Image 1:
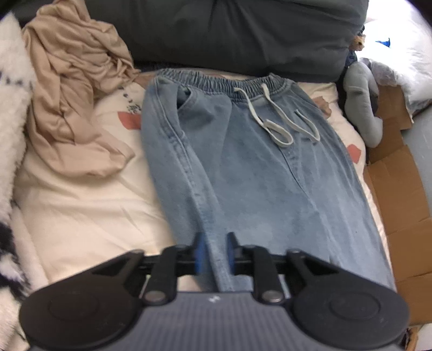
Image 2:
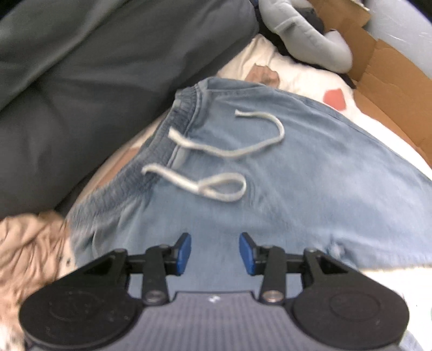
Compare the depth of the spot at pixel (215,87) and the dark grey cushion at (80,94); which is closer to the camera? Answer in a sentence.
That would be the dark grey cushion at (80,94).
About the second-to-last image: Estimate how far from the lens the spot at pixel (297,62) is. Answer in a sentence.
The camera is 15.0 inches from the spot at pixel (297,62).
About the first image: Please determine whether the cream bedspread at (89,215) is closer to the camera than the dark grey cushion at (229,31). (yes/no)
Yes.
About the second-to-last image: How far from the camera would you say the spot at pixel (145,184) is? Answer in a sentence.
The camera is 8.9 inches from the spot at pixel (145,184).
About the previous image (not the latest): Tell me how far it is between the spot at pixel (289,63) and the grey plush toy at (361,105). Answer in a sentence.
That's roughly 9.8 inches.
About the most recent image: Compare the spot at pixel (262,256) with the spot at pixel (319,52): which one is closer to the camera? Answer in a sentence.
Pretty sure it's the spot at pixel (262,256).
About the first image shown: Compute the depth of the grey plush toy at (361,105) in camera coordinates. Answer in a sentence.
Its depth is about 16.4 inches.
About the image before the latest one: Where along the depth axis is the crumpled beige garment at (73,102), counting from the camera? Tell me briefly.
Roughly 7.1 inches.
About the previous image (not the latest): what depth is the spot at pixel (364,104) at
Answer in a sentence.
It's roughly 16.2 inches from the lens.
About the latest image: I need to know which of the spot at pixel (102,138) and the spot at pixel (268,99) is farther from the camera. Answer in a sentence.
The more distant is the spot at pixel (268,99).
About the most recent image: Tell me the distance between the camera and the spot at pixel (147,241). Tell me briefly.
9.5 inches from the camera.
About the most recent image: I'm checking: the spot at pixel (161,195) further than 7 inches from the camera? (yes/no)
Yes.
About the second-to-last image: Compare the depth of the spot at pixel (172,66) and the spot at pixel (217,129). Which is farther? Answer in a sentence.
The spot at pixel (172,66) is further away.
